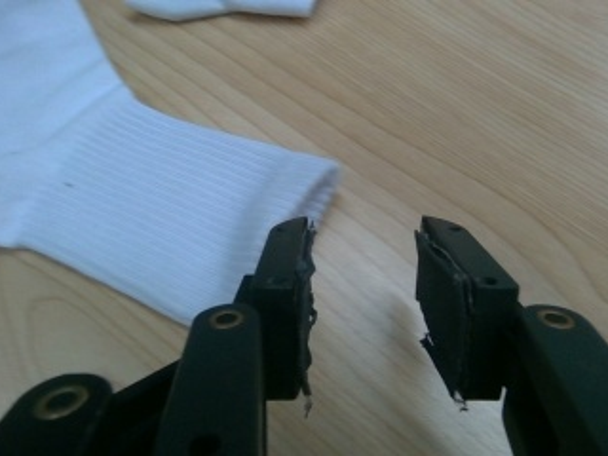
[INFO] the spot at column 209, row 80 depth value: 0.186 m
[INFO] viewer distance to the spot at column 375, row 164: 0.157 m
[INFO] the spot at column 468, row 152 depth from viewpoint: 0.155 m
